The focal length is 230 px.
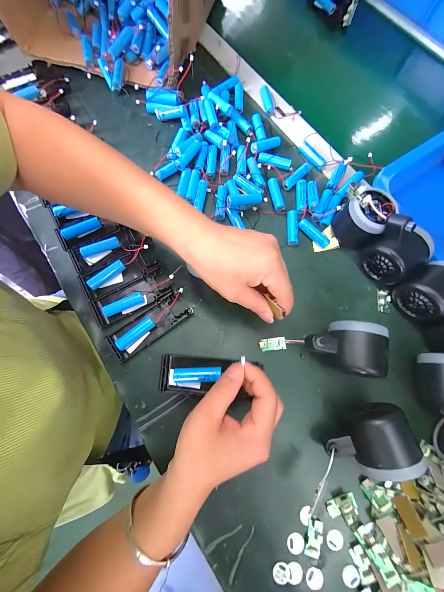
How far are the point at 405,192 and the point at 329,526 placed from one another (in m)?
0.442

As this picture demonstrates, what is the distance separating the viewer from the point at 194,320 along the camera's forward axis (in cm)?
29.9

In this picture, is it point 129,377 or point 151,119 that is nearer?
point 129,377

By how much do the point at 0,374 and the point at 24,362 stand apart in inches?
0.61

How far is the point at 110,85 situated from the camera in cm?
38.8

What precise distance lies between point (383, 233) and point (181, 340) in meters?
0.276

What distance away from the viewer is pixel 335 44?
51.2cm

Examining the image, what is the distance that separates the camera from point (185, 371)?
0.767 ft

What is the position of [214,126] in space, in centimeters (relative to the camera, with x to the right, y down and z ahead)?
(-1.2, -25.9, 36.1)

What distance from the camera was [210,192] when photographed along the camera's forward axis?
35.0 centimetres

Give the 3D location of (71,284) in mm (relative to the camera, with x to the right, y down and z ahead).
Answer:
(-205, -15, 316)

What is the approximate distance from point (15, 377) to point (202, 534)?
0.234m

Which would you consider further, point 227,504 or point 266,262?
point 227,504

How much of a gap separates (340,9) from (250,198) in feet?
1.522

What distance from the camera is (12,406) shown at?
170 mm

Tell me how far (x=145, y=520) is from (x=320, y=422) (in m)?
0.194

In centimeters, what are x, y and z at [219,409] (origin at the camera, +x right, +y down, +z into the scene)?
(-0.2, 8.9, 18.0)

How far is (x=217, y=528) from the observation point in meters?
0.234

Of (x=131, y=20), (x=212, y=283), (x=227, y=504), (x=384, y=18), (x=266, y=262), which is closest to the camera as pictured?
(x=266, y=262)

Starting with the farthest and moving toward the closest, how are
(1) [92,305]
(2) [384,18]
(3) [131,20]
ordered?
(2) [384,18], (3) [131,20], (1) [92,305]

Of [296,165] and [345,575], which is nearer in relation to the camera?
[345,575]

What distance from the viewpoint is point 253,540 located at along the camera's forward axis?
0.233 m

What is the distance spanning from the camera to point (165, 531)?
179mm
